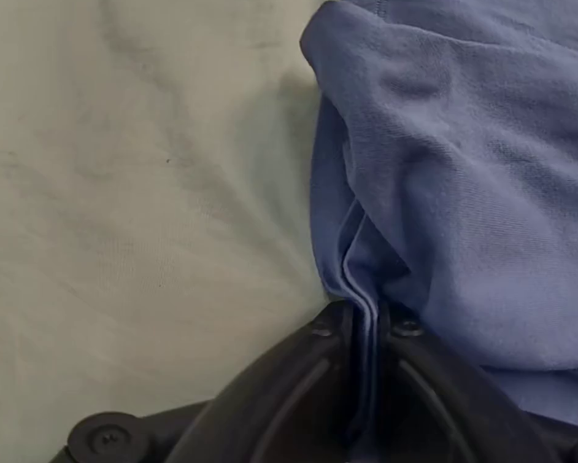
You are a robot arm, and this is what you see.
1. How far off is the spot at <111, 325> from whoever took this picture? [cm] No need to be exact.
Around 12 cm.
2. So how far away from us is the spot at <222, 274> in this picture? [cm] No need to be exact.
It's about 12 cm away.
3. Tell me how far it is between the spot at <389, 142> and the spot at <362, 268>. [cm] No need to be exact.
Estimated: 5 cm.
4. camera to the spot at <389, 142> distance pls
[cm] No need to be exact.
About 12 cm from the camera.
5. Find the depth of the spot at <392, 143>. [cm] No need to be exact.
12 cm, roughly.
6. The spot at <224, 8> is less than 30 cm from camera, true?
Yes
